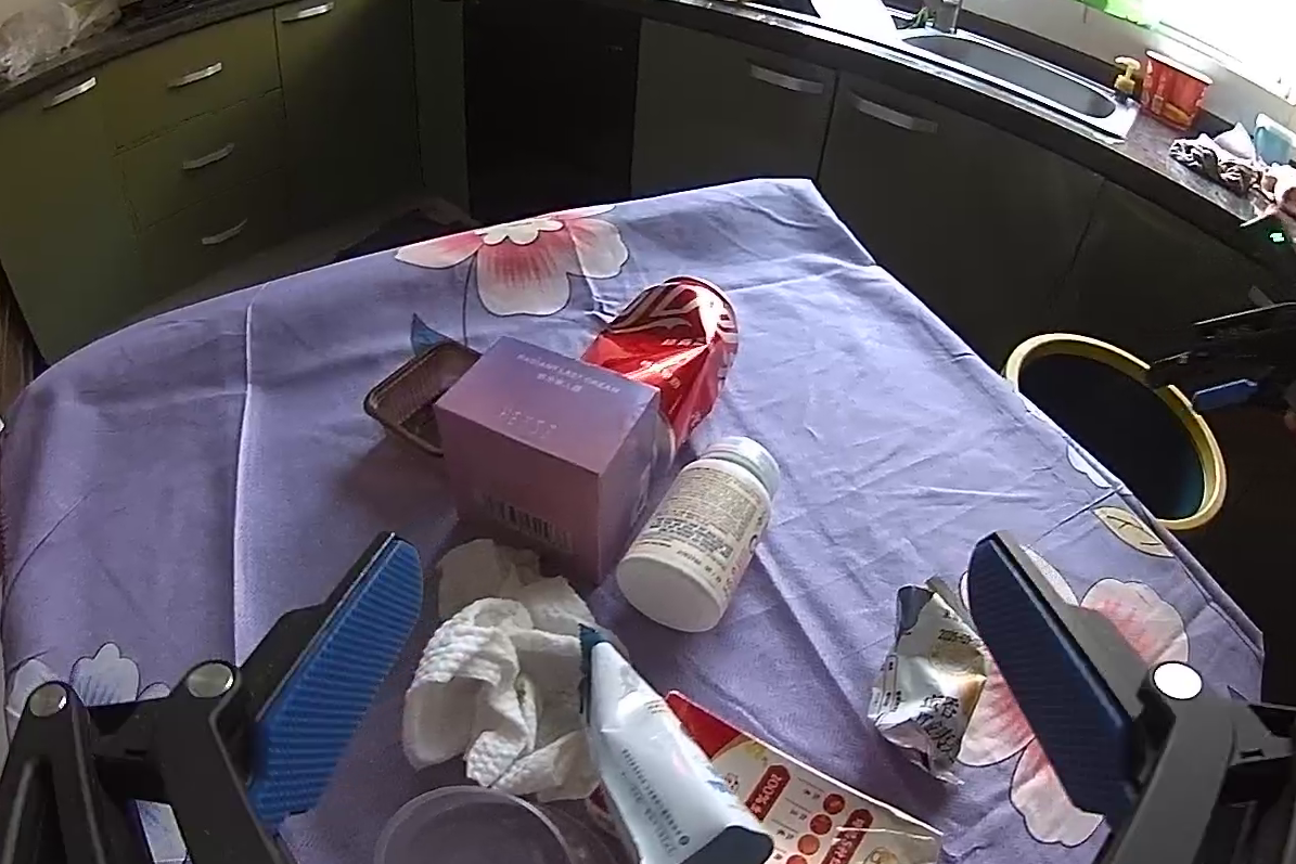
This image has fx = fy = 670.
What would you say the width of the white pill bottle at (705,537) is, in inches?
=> 1.8
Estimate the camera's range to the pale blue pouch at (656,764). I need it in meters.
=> 0.152
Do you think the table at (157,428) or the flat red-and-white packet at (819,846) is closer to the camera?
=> flat red-and-white packet
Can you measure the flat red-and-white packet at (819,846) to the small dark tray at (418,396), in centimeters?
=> 29.3
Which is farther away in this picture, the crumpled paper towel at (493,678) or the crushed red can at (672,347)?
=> crushed red can
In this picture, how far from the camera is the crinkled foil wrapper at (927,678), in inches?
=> 8.8
